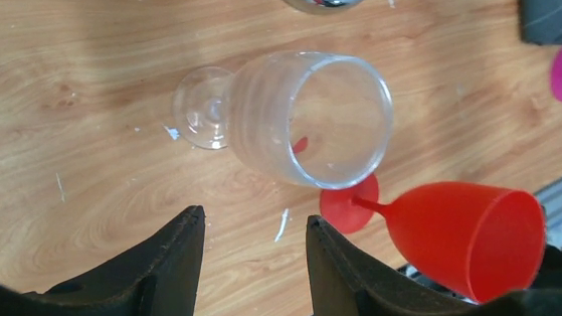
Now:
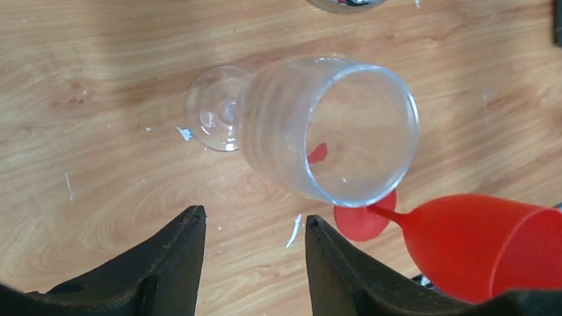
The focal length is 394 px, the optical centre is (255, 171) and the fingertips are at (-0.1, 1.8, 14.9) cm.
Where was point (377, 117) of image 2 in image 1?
[354, 107]
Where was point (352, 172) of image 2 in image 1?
[334, 157]
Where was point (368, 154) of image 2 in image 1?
[348, 141]
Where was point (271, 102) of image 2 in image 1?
[255, 96]
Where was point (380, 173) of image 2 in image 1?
[360, 158]
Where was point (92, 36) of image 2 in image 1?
[80, 40]
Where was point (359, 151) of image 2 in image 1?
[340, 139]
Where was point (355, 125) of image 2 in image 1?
[334, 118]
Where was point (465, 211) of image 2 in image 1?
[442, 197]
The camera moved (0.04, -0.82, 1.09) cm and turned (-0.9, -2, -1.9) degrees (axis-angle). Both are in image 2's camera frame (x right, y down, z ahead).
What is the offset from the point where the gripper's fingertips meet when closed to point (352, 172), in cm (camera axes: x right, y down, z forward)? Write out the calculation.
Match in image 1: (334, 157)
Lens distortion: small
Corrected for the turn = (334, 157) rotated by (0.9, 2, 1.9) degrees = (349, 154)
Parallax in y = 154 - 172 = -18 px
Pixels from centre = 154 - 171 = -17 px
Depth = (focal length × move down - pixels from centre × move ahead) / parallax = (394 × (-0.82) - (-17) × 1.09) / (-18) = (-323.08 - (-18.53)) / (-18) = -304.55 / (-18) = 16.9 cm
Right of the camera = (x - centre x) × depth / focal length = (352 - 255) × 16.9 / 394 = 4.2 cm
Down from the camera = (y - centre y) × depth / focal length = (172 - 171) × 16.9 / 394 = 0.0 cm
From the fingertips = (right, down, depth) - fingertips = (4.2, 0.0, 16.9) - (-0.1, 1.8, 14.9) = (4.3, -1.8, 2.0) cm
Between the fingers? no
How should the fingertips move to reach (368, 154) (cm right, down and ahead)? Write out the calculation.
Match in image 1: (348, 141)
Lens distortion: small
Corrected for the turn = (348, 141) rotated by (0.9, 2, 1.9) degrees = (364, 138)
Parallax in y = 138 - 154 = -16 px
Pixels from centre = 138 - 171 = -33 px
Depth = (focal length × move down - pixels from centre × move ahead) / parallax = (394 × (-0.82) - (-33) × 1.09) / (-16) = (-323.08 - (-35.97)) / (-16) = -287.11 / (-16) = 17.9 cm
Right of the camera = (x - centre x) × depth / focal length = (368 - 255) × 17.9 / 394 = 5.1 cm
Down from the camera = (y - centre y) × depth / focal length = (154 - 171) × 17.9 / 394 = -0.8 cm
From the fingertips = (right, down, depth) - fingertips = (5.1, -0.8, 17.9) - (-0.1, 1.8, 14.9) = (5.2, -2.6, 3.0) cm
Between the fingers? no
